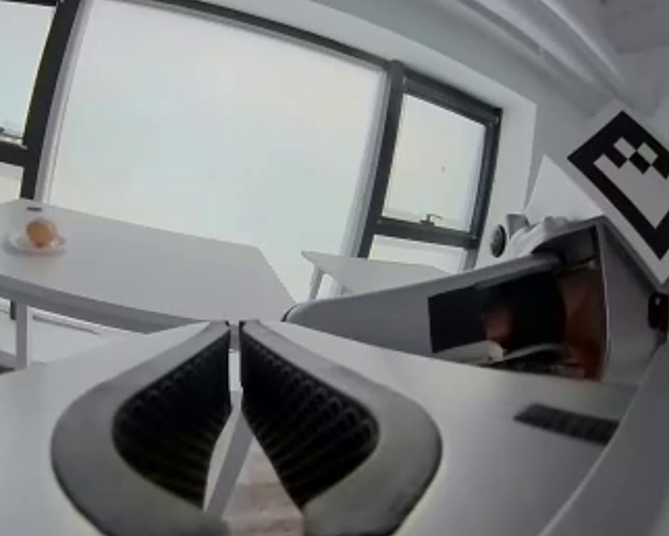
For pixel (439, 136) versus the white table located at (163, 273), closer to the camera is the white table located at (163, 273).
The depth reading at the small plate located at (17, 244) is 47 centimetres.
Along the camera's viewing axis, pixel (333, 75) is 145 centimetres out.
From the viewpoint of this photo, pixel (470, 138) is 200 centimetres away.
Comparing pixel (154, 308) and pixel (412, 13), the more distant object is pixel (412, 13).
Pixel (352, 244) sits 178 centimetres from the camera.
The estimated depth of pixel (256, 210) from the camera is 151 centimetres.
